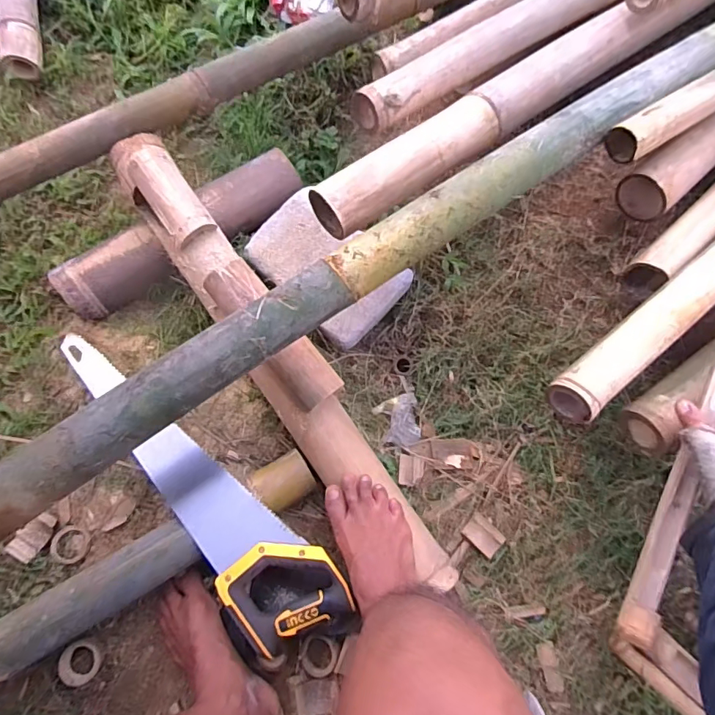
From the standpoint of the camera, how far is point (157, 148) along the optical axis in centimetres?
74.0

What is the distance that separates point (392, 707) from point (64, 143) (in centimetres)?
83.0

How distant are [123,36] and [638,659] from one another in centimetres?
148.1

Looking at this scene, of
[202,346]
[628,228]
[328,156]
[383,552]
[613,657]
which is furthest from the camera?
[328,156]

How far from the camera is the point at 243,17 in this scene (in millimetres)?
963

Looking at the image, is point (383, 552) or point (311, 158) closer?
point (383, 552)

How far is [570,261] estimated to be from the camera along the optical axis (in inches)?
32.05

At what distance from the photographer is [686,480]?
1.936 ft

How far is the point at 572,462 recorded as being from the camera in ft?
2.540

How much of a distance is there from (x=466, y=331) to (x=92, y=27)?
3.392 feet

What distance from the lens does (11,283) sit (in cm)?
82.1

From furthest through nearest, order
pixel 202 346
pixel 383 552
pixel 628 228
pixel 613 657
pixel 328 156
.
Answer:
pixel 328 156 → pixel 628 228 → pixel 613 657 → pixel 383 552 → pixel 202 346

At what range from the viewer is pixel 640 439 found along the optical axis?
666 millimetres

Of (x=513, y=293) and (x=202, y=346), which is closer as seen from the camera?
(x=202, y=346)

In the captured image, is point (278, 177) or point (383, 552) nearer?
point (383, 552)

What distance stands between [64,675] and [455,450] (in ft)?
2.130

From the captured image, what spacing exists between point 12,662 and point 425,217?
2.480 feet

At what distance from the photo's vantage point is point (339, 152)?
90.7 centimetres

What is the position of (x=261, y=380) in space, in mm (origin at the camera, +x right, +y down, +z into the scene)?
(-141, 34, 703)

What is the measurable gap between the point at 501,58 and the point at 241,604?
2.911ft

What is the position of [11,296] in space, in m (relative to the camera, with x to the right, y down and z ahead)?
(-0.596, -0.105, 0.819)

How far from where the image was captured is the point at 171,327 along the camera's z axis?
31.54 inches

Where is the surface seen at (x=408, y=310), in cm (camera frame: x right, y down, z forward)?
(9.1, -8.3, 85.3)
